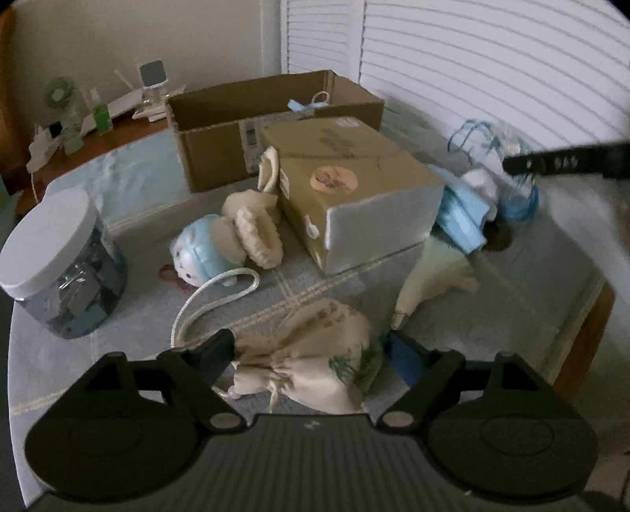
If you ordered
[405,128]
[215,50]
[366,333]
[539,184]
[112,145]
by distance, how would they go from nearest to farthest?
[366,333], [539,184], [405,128], [112,145], [215,50]

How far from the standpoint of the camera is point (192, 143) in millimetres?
224

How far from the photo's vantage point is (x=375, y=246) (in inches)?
7.86

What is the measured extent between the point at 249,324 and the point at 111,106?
84.3cm

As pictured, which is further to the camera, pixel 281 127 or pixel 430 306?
pixel 281 127

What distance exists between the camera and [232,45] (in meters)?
0.721

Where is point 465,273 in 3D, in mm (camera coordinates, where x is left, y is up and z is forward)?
(-118, -6, 202)

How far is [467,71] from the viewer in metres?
0.289

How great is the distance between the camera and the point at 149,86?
0.532 metres

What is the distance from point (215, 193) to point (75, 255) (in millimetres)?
155

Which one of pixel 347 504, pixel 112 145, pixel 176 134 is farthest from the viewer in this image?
pixel 112 145

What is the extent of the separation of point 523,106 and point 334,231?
0.305 m

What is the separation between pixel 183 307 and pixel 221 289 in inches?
1.18

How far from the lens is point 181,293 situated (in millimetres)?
195

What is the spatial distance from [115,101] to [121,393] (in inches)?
36.40

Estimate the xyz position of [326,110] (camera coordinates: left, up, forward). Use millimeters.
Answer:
(-15, 150, 259)

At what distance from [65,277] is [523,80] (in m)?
0.473

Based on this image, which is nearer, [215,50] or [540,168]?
[540,168]

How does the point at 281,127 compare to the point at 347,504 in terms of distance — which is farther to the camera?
the point at 281,127

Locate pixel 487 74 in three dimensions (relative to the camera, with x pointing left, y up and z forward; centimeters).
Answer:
(-22.6, 24.4, 26.5)

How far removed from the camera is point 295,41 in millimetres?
695

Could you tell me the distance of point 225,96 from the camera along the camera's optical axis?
0.318 meters

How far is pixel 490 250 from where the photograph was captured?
8.67 inches
